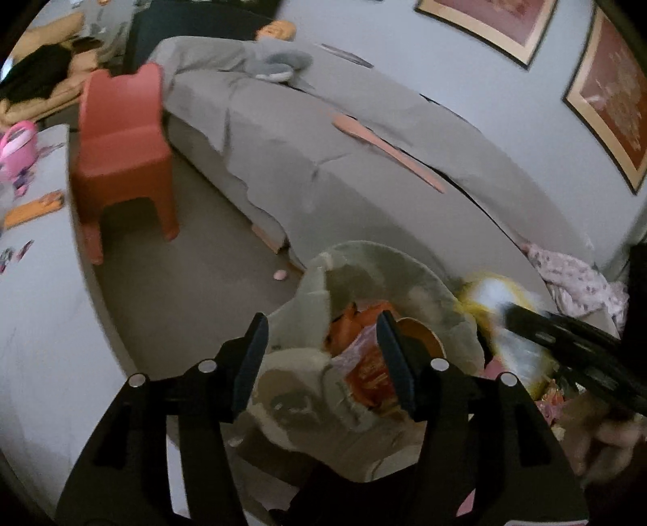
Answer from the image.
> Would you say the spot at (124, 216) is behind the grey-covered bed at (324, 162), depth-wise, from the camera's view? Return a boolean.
true
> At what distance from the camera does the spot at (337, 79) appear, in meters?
1.02 meters
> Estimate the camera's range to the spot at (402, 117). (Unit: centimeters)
94 centimeters
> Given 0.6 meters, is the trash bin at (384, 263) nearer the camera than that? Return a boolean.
true
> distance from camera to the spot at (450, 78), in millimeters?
890 millimeters
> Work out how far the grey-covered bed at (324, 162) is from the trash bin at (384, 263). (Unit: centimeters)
41 centimeters
